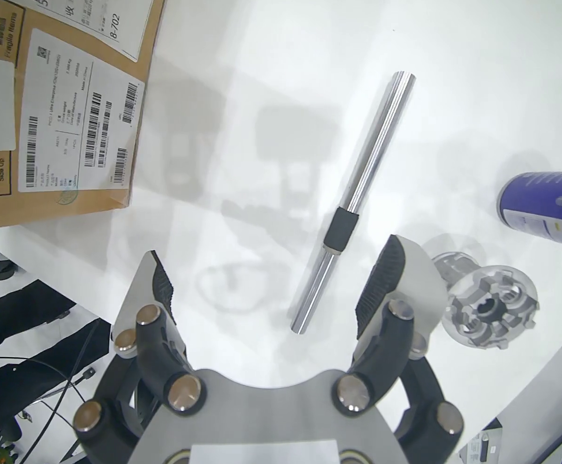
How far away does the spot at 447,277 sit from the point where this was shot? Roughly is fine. approximately 158 mm
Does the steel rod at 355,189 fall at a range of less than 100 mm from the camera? no
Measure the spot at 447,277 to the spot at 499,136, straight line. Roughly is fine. approximately 110 mm
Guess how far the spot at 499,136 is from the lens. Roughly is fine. approximately 153 mm
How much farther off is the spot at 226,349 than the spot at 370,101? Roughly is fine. approximately 86 mm
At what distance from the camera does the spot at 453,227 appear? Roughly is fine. approximately 175 mm
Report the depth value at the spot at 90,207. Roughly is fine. approximately 197 mm
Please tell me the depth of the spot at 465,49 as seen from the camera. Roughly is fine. approximately 143 mm
